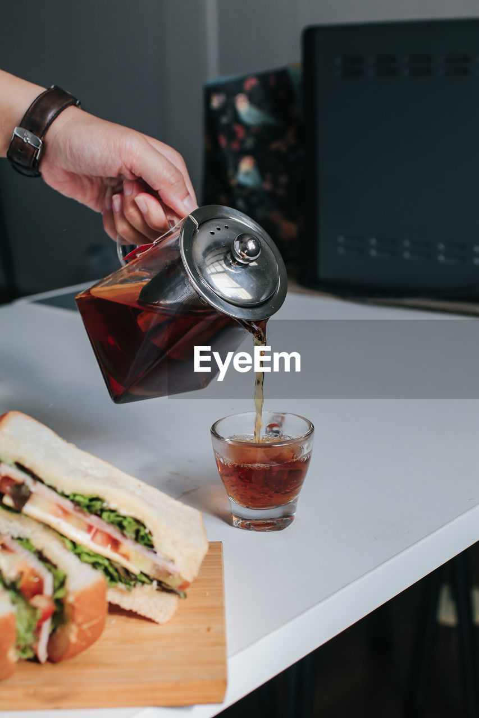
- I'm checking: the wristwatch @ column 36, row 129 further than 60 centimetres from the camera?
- yes
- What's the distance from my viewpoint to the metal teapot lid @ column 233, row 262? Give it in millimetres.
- 632 millimetres
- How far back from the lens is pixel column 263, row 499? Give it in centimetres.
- 64.8 centimetres
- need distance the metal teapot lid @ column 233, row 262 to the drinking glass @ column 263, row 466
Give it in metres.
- 0.116 metres
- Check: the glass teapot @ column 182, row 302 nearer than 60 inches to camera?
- yes
